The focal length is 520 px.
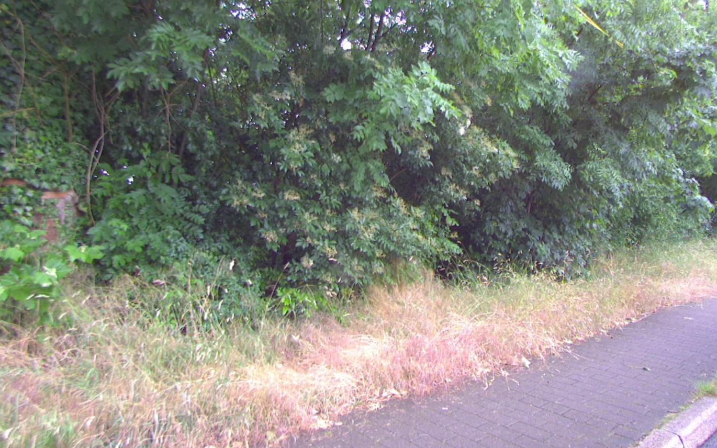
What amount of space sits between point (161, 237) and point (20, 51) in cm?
170

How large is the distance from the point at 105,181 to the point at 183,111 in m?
0.83

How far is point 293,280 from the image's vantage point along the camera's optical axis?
5298 millimetres

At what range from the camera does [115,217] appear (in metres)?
4.14

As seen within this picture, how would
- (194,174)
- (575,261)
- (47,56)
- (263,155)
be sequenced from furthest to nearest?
(575,261)
(194,174)
(263,155)
(47,56)

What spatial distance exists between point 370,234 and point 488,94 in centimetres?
189

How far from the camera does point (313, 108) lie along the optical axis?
15.3ft

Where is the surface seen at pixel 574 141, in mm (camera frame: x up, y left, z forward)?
(1376, -3753, 8992)

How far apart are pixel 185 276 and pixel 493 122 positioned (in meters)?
4.70

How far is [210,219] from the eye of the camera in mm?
4887

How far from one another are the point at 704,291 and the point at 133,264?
9102 millimetres

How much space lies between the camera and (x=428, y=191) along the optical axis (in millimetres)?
6211

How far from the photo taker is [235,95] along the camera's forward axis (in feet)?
15.7

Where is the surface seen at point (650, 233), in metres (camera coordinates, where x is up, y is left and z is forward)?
(-0.20, -6.57, 11.70)

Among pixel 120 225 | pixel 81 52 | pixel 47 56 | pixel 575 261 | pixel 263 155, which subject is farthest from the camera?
pixel 575 261

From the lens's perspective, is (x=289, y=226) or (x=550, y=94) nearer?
(x=289, y=226)

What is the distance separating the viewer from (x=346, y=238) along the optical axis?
480cm

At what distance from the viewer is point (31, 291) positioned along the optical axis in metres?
3.35

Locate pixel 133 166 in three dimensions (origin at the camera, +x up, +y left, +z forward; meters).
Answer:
(0.45, 1.85, 4.27)

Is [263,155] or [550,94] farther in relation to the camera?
[550,94]

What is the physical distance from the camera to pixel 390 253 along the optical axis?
607 centimetres

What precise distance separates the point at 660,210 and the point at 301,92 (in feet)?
34.5

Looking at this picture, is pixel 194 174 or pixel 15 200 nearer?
pixel 15 200
